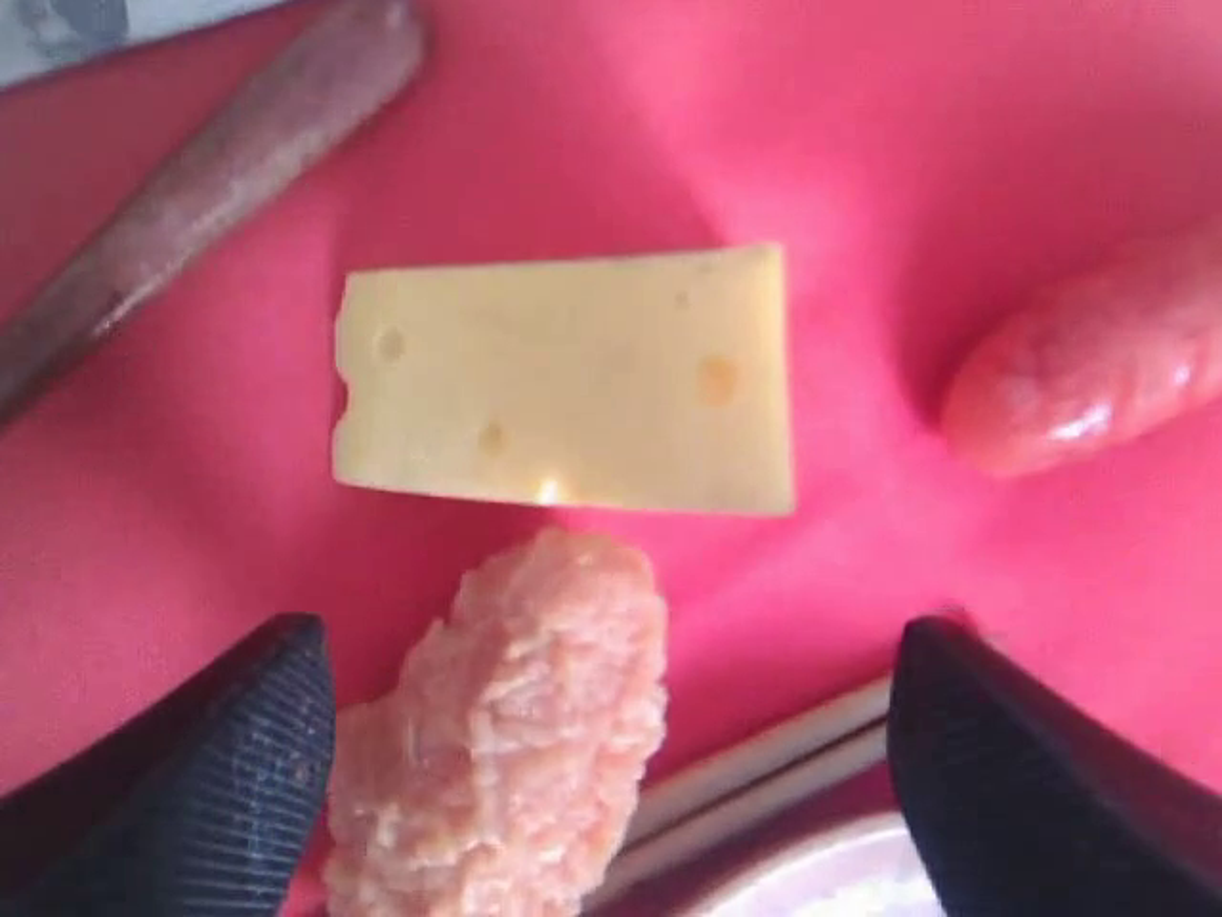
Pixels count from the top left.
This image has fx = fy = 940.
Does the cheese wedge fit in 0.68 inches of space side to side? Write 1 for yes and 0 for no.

0

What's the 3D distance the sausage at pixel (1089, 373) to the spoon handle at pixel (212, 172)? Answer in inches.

5.1 inches

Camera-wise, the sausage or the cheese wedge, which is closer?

the cheese wedge

